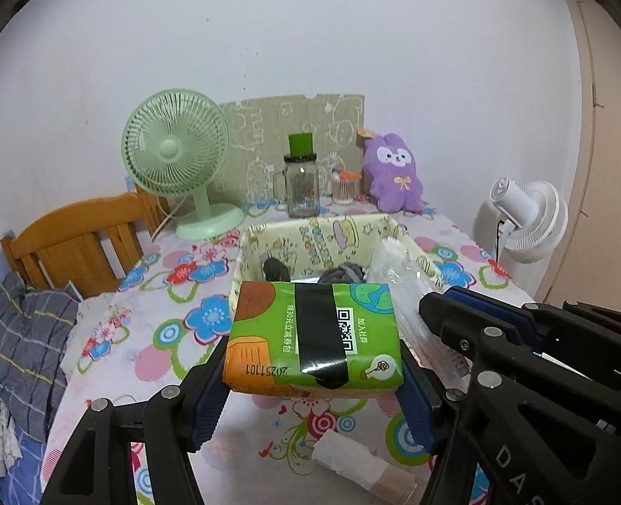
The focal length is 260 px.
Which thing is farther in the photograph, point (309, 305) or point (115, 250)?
point (115, 250)

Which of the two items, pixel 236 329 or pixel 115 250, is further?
pixel 115 250

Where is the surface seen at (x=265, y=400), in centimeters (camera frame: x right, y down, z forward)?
(-4.5, 14.4, 22.7)

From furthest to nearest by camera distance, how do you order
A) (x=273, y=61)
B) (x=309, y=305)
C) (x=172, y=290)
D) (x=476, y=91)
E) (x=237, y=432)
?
1. (x=476, y=91)
2. (x=273, y=61)
3. (x=172, y=290)
4. (x=237, y=432)
5. (x=309, y=305)

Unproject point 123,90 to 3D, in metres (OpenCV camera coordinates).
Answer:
(-0.505, -0.453, 0.477)

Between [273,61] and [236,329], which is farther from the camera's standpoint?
[273,61]

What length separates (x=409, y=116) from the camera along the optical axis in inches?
24.71

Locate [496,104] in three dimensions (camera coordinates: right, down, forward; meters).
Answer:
(0.604, -0.502, 0.602)

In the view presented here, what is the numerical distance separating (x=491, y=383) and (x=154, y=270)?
1.719 feet

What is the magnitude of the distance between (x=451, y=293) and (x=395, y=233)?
0.685 feet

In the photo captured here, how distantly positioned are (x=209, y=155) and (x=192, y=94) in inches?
4.85

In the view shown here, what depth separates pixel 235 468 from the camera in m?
0.163

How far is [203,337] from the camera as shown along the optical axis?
0.987 feet

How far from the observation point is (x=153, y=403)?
64 millimetres

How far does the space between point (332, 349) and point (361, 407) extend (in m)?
0.165

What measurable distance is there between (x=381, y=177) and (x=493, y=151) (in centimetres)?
49.5

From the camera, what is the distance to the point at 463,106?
2.006ft

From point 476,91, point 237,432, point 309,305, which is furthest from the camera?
point 476,91

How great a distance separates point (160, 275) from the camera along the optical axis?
16.82 inches

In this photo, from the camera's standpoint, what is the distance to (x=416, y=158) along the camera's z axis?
0.691 metres

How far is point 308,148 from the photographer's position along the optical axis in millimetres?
531

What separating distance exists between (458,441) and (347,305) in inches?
2.90

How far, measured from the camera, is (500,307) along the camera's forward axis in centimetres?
8.9
